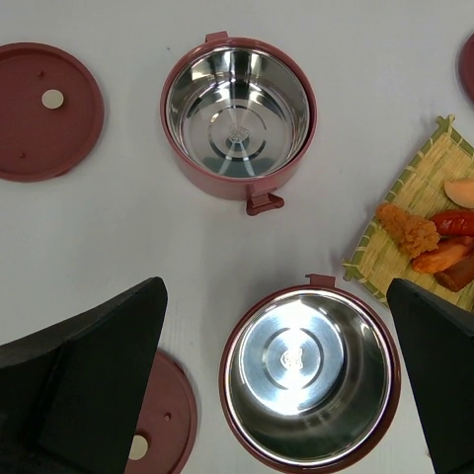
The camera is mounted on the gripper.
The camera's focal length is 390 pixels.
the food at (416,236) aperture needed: 3.8 centimetres
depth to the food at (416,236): 38.6 centimetres
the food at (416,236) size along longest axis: 6.3 centimetres
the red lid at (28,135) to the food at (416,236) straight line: 40.3 centimetres
